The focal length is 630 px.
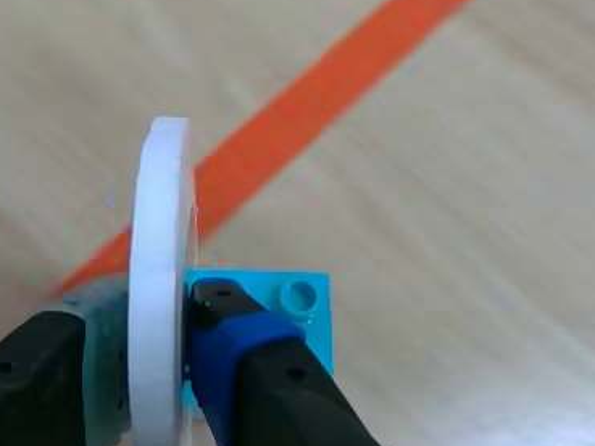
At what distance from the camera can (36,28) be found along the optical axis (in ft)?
0.74

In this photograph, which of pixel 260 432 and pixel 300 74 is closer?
pixel 260 432

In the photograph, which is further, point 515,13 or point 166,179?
point 515,13

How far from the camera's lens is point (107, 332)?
108mm

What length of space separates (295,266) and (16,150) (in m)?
0.10

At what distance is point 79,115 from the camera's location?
0.21 meters

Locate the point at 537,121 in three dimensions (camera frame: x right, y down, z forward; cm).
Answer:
(8.1, -3.4, 22.7)

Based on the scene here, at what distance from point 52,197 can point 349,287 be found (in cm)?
9.8

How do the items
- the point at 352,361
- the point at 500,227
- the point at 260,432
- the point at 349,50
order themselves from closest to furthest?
1. the point at 260,432
2. the point at 352,361
3. the point at 500,227
4. the point at 349,50

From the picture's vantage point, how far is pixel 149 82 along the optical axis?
0.721ft

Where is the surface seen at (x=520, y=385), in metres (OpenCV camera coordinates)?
(0.064, 0.047, 0.187)

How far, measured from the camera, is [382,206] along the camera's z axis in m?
0.21

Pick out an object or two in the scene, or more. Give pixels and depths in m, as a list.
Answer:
- light-blue studded block (291,303): 0.132 m
- white disc (162,221): 0.100 m

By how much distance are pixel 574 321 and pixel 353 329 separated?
0.07 m

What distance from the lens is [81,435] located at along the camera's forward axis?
100mm

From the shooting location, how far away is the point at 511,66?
0.24 meters

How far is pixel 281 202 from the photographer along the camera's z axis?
20.5 centimetres

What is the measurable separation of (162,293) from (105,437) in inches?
1.33
